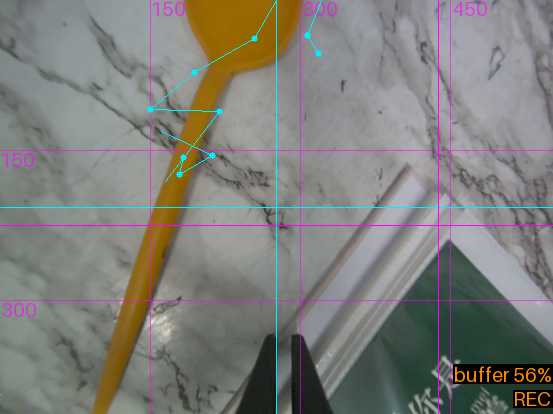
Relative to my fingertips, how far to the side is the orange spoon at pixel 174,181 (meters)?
0.037 left
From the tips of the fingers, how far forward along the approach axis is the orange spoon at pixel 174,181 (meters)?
0.014
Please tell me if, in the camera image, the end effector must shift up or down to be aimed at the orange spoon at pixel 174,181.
up
